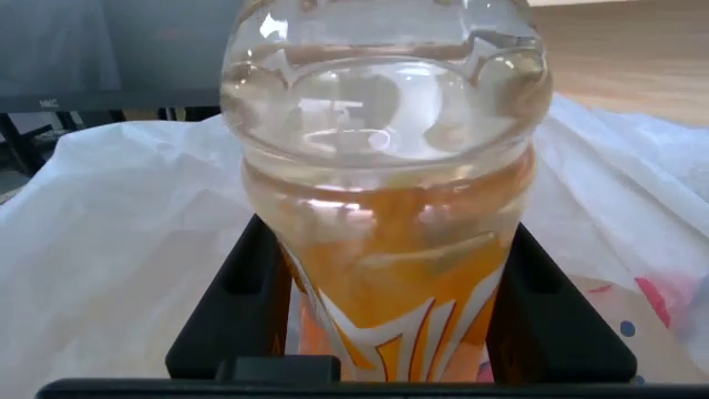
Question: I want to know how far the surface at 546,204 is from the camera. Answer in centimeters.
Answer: 15.2 centimeters.

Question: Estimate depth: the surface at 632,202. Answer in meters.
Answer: 0.139 meters.

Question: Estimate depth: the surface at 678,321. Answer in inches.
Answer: 5.7 inches.

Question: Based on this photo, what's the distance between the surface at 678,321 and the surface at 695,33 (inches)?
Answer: 8.9 inches.

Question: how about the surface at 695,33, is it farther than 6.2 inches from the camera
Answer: Yes.

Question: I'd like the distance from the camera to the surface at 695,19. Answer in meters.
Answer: 0.247 meters.

